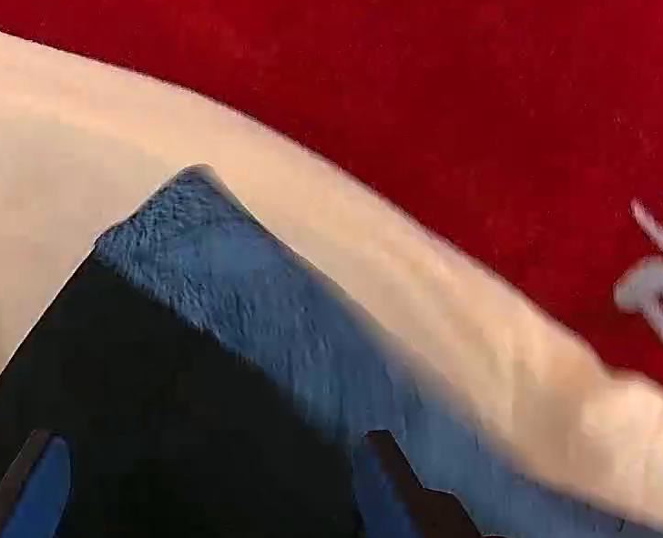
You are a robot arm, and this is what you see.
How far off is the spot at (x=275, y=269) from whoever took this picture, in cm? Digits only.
18

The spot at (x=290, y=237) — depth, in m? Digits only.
0.21

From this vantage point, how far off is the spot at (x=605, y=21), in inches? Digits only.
8

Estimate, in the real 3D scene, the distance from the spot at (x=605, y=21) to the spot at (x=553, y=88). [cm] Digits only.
4

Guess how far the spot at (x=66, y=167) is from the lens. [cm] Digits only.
18

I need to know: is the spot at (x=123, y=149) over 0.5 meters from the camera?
no

